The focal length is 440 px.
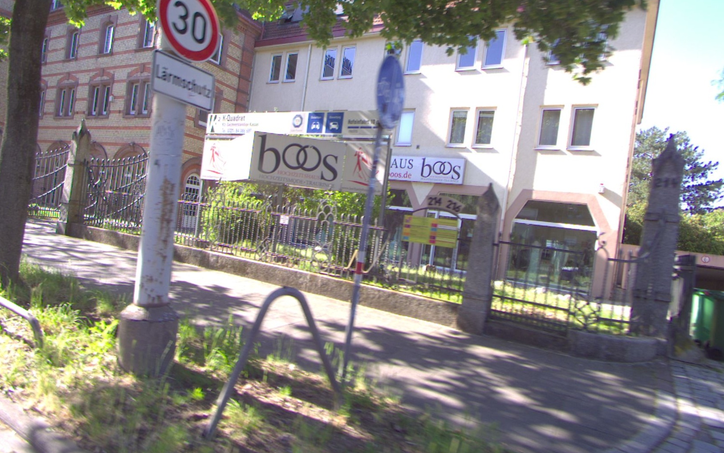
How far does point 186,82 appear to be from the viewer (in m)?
3.57

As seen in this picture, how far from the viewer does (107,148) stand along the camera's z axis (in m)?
22.1

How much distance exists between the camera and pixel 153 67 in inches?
129

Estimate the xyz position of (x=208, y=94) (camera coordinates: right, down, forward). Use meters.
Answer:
(-1.33, -1.09, 3.78)

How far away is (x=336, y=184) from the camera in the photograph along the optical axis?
9380 mm

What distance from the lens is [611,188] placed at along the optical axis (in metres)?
15.1

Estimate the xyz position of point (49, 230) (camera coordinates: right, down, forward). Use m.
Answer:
(-9.39, 0.13, 13.08)

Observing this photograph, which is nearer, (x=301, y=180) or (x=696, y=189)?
(x=301, y=180)

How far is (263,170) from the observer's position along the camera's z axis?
369 inches

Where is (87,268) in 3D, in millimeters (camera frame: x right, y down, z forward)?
(-4888, 723, 7756)

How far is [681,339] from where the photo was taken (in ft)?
19.6

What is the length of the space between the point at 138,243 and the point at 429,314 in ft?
24.3

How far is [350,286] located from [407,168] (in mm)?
12140

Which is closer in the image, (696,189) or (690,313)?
(690,313)

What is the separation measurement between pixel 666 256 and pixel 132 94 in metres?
22.9

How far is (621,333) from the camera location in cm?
633

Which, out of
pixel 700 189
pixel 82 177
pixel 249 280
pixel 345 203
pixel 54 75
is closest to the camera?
pixel 249 280

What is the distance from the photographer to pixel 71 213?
12.0m

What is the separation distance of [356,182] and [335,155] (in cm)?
75

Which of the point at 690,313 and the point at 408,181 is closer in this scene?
the point at 690,313

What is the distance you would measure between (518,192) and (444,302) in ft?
37.1

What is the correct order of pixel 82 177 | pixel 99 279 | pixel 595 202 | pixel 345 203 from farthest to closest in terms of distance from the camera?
pixel 595 202, pixel 82 177, pixel 345 203, pixel 99 279

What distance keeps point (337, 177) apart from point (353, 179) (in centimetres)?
35
